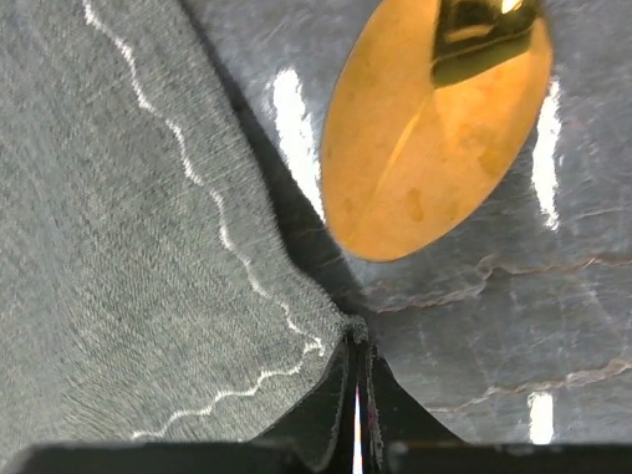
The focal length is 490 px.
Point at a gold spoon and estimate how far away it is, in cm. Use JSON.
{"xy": [441, 88], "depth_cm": 9.1}
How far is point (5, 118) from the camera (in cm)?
14.0
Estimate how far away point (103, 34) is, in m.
0.12
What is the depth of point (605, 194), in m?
0.12
